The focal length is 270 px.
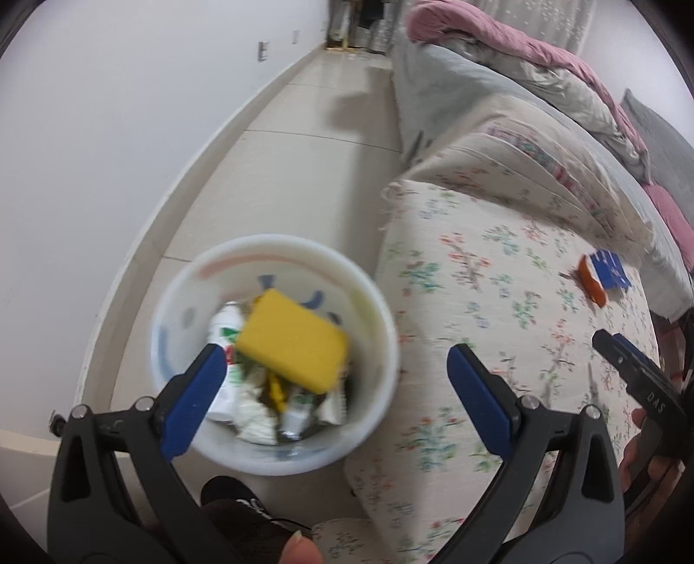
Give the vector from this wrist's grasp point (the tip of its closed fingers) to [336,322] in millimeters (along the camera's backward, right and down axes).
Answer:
(-150, 1, 18)

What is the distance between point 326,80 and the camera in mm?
1232

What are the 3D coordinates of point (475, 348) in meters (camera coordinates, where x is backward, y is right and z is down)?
(-0.177, 0.105, 0.057)

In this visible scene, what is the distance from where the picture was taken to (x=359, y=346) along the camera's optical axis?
9.43 inches

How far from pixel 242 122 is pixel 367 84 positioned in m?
0.91

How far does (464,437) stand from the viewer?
141 millimetres

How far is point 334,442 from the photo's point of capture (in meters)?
0.15

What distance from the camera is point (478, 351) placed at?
0.577 ft

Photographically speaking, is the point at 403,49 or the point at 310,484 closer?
the point at 310,484

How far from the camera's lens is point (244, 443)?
179 millimetres

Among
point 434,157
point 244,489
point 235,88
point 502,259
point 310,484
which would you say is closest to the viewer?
point 502,259

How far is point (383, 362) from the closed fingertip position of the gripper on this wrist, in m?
0.07

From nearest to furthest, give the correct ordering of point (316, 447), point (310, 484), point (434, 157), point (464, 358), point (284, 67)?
point (464, 358)
point (316, 447)
point (434, 157)
point (310, 484)
point (284, 67)

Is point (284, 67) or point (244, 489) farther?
point (284, 67)

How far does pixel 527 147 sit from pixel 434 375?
0.896 feet

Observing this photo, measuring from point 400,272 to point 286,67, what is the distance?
139.3cm

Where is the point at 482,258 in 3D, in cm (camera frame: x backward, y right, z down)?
(-22.4, 13.8, -1.3)

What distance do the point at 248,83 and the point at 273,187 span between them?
19.17 inches

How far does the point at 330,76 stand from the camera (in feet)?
4.23

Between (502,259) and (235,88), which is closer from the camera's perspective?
(502,259)

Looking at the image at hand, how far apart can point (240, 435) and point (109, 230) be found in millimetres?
432

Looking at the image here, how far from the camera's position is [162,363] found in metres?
0.16

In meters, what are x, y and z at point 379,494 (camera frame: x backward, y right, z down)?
(-0.153, 0.034, 0.173)

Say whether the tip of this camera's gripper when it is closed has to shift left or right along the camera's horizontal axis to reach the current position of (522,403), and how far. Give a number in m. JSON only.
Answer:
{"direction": "right", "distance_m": 0.057}

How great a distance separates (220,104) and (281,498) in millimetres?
978

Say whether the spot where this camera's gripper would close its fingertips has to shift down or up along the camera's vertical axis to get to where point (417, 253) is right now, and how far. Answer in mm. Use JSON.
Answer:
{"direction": "up", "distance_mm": 52}

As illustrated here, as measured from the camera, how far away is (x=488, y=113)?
0.26 metres
